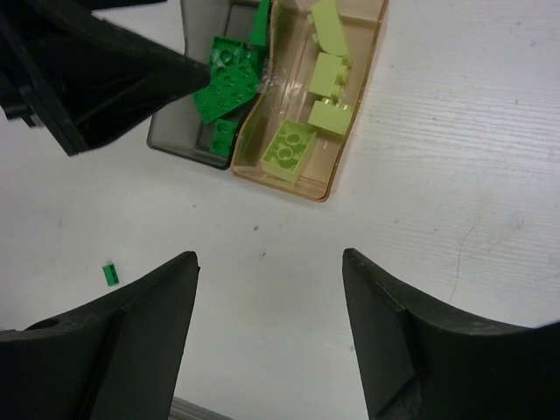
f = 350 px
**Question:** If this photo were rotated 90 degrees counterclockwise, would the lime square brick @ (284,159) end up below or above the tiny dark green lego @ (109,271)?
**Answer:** above

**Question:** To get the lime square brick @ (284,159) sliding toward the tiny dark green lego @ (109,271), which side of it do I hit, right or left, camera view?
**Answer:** right

